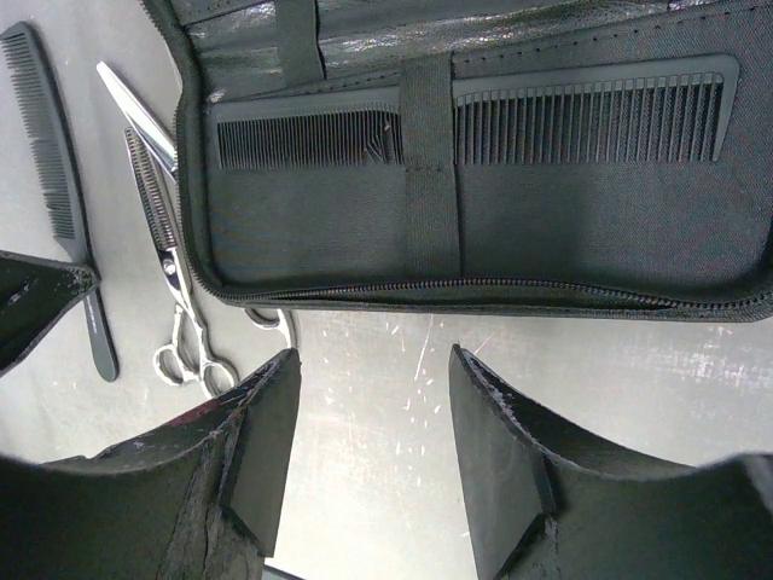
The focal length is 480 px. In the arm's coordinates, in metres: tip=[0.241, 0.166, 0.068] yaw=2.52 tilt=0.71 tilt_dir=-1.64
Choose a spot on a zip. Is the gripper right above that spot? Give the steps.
Zip: at (460, 283)
Where the gripper would land: (415, 322)
Error right in the picture ~ 0.018 m
Error up in the picture ~ 0.019 m
Picture right, in the arm's axes = (cos(yaw), sin(yaw)) = (cos(2.52), sin(2.52)) = (-0.813, 0.582)
Picture up, in the arm's axes = (-sin(yaw), cos(yaw)) = (-0.582, -0.813)
Move = error right * picture right + error up * picture up = 0.018 * (-0.813, 0.582) + 0.019 * (-0.582, -0.813) = (-0.026, -0.005) m
Target = tip + move = (0.241, 0.166) + (-0.026, -0.005) = (0.215, 0.161) m
Distance to move = sqrt((-0.026)**2 + (-0.005)**2) = 0.026 m
Lined up (within 0.02 m)? 0.026 >= 0.02, so no
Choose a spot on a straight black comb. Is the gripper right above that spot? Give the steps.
Straight black comb: at (39, 99)
Where the gripper would land: (415, 322)
Error right in the picture ~ -0.225 m
Error up in the picture ~ 0.090 m
Picture right, in the arm's axes = (cos(yaw), sin(yaw)) = (cos(2.52), sin(2.52)) = (-0.813, 0.582)
Picture up, in the arm's axes = (-sin(yaw), cos(yaw)) = (-0.582, -0.813)
Move = error right * picture right + error up * picture up = -0.225 * (-0.813, 0.582) + 0.090 * (-0.582, -0.813) = (0.131, -0.204) m
Target = tip + move = (0.241, 0.166) + (0.131, -0.204) = (0.372, -0.038) m
Distance to move = sqrt(0.131**2 + (-0.204)**2) = 0.242 m
Lined up (within 0.02 m)? 0.242 >= 0.02, so no
